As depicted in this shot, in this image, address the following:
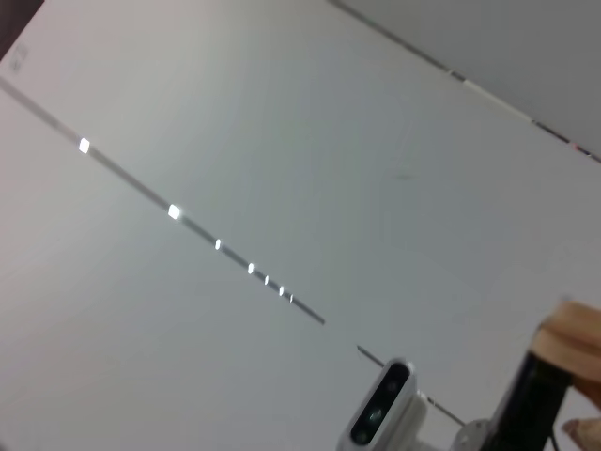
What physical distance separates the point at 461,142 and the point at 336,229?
23.9 cm

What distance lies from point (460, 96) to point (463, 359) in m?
0.408

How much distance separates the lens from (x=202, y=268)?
2.917 ft

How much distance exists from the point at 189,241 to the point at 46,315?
0.246m

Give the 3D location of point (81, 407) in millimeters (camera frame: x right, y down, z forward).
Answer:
(-339, 271, 862)

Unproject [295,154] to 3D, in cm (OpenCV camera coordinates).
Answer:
(-1.9, -11.6, 91.0)

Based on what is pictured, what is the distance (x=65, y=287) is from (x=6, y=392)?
17.7cm

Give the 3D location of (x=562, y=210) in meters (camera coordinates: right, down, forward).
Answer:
(0.383, -0.024, 0.862)

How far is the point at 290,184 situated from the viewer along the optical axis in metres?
0.902

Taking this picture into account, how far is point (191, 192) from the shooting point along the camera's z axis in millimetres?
914

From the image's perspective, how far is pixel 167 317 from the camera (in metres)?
0.879

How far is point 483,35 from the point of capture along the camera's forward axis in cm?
81.4

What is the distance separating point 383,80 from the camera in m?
0.922

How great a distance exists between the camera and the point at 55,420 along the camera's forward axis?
0.860 metres

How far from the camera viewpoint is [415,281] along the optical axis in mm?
859

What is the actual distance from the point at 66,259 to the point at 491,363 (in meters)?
0.668

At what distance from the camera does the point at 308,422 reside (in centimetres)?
83.6

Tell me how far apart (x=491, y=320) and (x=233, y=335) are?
1.263ft
